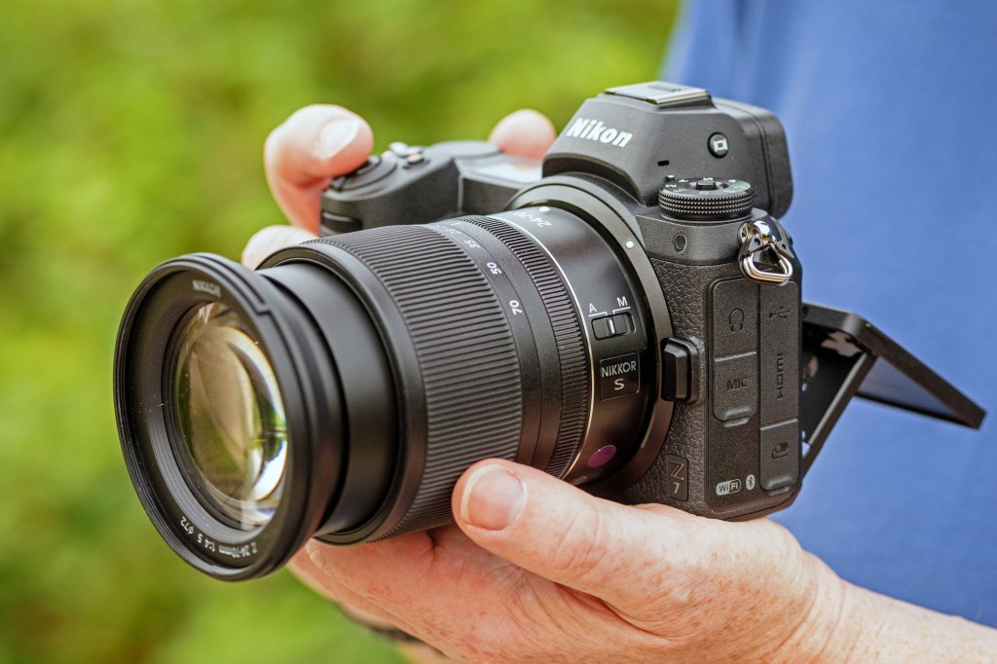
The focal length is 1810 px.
Q: How far does the camera lens at pixel (378, 381) lie from the point of view of this shot? Answer in millimetres. Tell me briefly.
A: Depth: 435mm.
Q: I want to know how far the ribbed focus ring at pixel (447, 357) is from the camera. Answer in millimetres. Answer in a sentence.
A: It's about 443mm away.
Q: distance between the black mirrorless camera at pixel (503, 339) and the camera lens at pixel (378, 381)? Answer in millimetres. Answer in a sentence.
A: I get 38mm.
Q: How far off is the camera body from whoever took this picture? Answer in millimetres. Answer in a sentence.
A: I'd say 479mm.
Q: From where this photo was taken, how far away is the mode dial at pixel (706, 200)? Answer in millimetres. Answer in a sentence.
A: It's 470mm away.
Q: Say the depth of the front lens element. Answer in millimetres. Tell me briefly.
A: 473mm or so.
